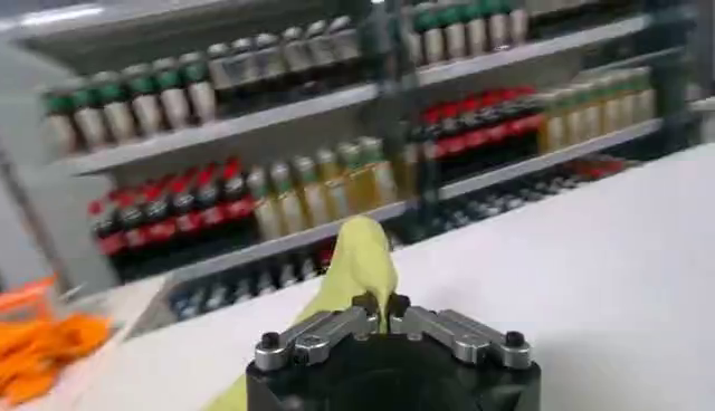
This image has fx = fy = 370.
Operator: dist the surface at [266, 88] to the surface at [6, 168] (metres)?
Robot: ~0.637 m
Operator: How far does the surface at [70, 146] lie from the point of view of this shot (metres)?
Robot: ~0.953 m
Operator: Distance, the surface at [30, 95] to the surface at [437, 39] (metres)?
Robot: ~1.228 m
